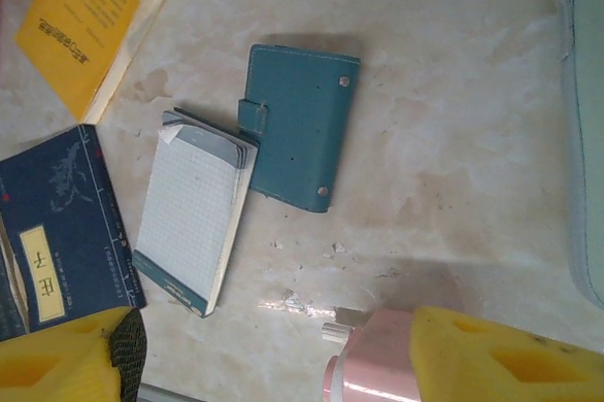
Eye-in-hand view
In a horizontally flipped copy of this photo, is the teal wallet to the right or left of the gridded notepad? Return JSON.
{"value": "left"}
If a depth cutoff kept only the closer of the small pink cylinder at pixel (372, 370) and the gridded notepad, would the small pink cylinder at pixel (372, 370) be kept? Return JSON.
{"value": "yes"}
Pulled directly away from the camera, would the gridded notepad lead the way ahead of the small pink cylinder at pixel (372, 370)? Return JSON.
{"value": "yes"}
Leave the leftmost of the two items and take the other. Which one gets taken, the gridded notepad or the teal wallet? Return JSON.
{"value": "the teal wallet"}
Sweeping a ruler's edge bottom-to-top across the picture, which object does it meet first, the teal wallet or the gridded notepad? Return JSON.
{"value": "the gridded notepad"}
